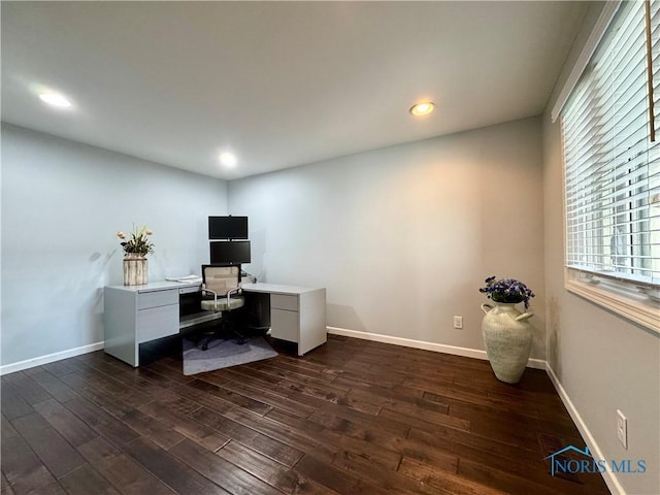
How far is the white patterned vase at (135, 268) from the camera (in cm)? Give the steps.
Endpoints: (134, 253), (134, 286)
True size ≈ 37.8 cm
Size in pixels = 286 − 253 = 33 px
Focal length ≈ 260 px
Distance = focal length × true size ÷ size in pixels = 260 × 37.8 ÷ 33 = 297.8 cm
